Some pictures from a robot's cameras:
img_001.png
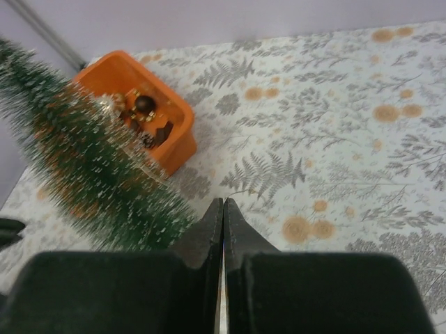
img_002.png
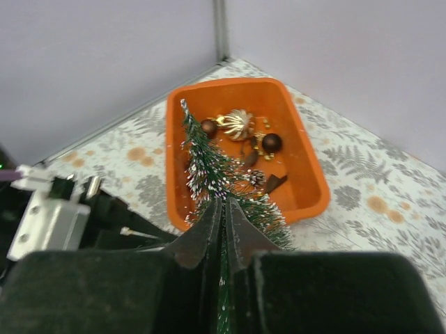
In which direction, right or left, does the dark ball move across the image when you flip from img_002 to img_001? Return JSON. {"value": "left"}
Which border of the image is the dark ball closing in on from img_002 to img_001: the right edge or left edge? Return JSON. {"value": "left edge"}
